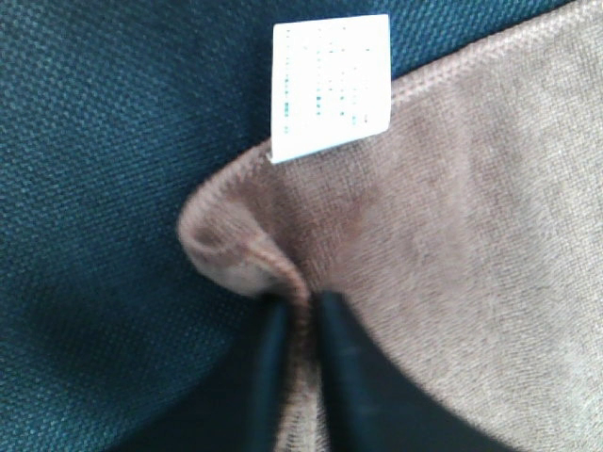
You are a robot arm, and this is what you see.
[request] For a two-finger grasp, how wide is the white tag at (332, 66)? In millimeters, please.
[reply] 28 mm.
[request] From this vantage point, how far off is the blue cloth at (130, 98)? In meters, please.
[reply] 0.110 m.
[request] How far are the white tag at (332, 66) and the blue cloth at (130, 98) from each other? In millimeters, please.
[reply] 48 mm.
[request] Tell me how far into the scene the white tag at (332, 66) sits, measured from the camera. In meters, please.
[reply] 0.110 m.
